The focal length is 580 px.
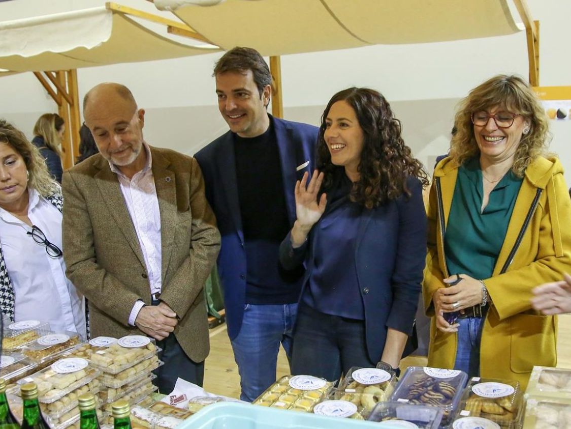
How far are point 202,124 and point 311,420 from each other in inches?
240

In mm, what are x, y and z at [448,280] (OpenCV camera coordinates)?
(550, 221, 1925)

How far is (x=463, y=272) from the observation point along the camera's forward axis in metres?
1.98

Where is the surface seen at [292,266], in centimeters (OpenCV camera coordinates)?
(3, 19, 215)

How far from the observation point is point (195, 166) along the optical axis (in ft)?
7.53

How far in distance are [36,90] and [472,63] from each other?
5576 mm

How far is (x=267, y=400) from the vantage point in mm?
1433

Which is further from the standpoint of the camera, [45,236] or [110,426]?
[45,236]

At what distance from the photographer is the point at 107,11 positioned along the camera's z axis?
3109 millimetres

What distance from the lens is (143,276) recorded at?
6.92ft

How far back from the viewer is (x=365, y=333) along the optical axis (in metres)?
1.91

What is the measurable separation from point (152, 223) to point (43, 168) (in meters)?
0.60

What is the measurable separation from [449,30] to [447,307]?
2.01 m

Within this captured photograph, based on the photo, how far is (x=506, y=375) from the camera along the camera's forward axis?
6.34 ft

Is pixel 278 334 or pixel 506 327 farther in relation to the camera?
pixel 278 334

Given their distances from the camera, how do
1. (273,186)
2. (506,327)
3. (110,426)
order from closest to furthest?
(110,426) → (506,327) → (273,186)

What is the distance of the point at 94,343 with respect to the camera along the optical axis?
178 centimetres

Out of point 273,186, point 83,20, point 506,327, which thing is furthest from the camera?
point 83,20

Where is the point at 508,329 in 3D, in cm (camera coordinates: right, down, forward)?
(76, 39, 194)

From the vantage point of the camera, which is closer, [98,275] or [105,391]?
[105,391]

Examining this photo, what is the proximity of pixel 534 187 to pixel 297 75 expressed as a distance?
177 inches

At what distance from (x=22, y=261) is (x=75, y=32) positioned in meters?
1.43

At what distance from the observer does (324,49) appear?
12.8 ft
